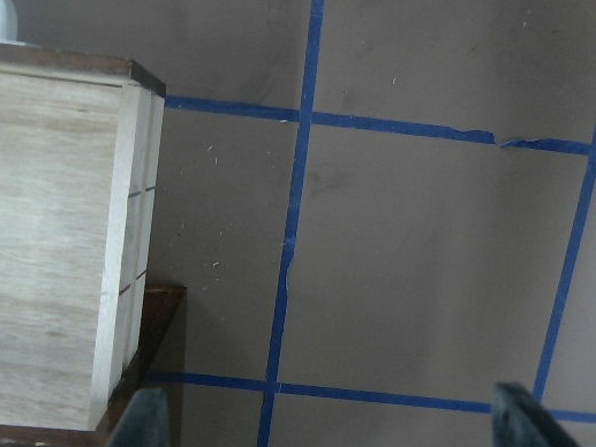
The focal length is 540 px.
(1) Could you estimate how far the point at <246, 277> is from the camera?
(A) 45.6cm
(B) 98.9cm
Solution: A
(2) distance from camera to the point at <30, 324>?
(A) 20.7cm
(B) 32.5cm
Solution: B
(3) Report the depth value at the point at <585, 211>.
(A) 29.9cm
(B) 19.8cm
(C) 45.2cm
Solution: C
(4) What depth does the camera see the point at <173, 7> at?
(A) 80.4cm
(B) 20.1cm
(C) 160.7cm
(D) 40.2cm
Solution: D
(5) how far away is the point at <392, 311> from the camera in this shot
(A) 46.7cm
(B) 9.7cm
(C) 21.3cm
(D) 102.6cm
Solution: A
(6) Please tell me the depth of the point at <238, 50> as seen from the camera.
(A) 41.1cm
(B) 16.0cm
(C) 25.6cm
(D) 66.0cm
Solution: A
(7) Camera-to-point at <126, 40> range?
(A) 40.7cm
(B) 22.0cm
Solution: A
